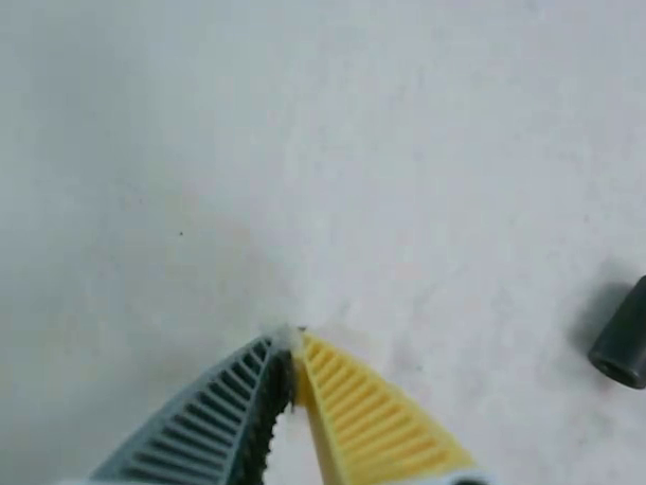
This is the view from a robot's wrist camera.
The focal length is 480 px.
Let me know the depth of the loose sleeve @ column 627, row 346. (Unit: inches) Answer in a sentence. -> I'd say 5.9 inches.
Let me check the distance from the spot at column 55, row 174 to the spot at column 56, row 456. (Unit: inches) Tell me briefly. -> About 3.7 inches apart.
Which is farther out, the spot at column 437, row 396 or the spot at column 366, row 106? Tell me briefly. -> Looks like the spot at column 366, row 106.
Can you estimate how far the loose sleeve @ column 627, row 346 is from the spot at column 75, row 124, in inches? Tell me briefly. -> approx 7.9 inches
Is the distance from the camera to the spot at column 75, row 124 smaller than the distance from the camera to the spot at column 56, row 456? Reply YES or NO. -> NO
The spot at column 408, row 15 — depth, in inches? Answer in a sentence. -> That's 7.6 inches.
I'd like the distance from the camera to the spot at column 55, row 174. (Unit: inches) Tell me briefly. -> Looks like 6.7 inches.
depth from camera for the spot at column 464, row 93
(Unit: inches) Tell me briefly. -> Looks like 7.3 inches.
